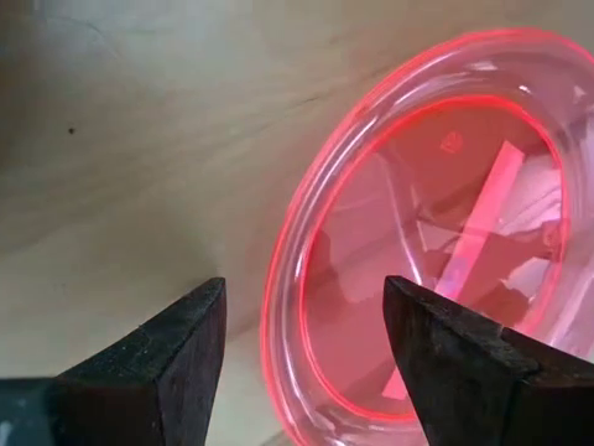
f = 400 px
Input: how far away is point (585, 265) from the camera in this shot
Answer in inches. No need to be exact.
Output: 7 in
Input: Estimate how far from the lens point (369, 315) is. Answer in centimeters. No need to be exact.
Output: 14 cm
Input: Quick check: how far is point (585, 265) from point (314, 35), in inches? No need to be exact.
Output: 7 in
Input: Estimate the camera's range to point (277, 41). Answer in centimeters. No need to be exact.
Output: 10 cm
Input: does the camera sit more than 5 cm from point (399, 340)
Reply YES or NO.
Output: YES
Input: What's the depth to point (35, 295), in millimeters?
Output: 92 mm
